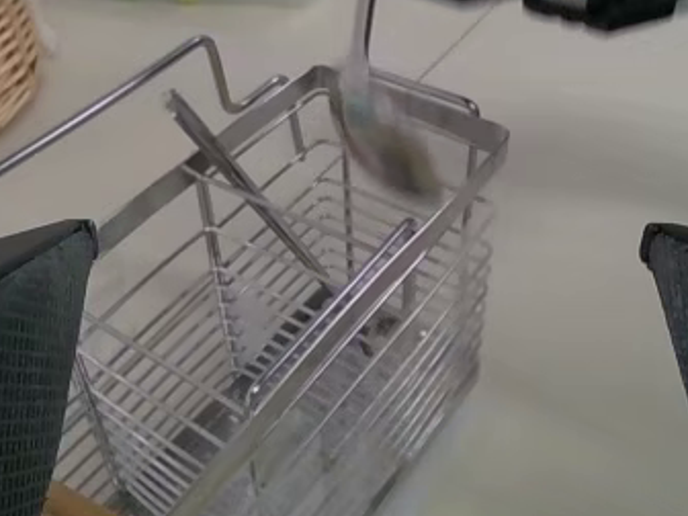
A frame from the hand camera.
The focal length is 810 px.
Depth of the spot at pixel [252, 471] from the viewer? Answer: 209 mm.
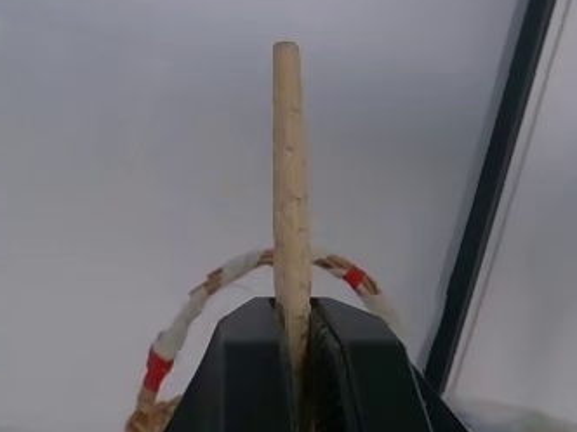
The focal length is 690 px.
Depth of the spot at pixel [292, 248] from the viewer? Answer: 96 mm.
